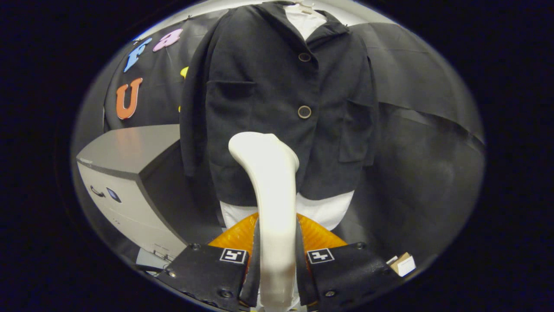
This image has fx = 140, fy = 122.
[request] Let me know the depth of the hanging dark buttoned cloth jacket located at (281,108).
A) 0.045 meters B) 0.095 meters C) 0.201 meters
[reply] C
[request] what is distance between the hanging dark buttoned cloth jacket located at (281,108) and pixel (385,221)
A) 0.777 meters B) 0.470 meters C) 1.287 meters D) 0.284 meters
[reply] A
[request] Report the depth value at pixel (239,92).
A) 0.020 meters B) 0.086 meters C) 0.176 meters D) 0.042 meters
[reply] C
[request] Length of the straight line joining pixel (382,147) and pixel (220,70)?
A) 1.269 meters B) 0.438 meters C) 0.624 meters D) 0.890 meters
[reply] C
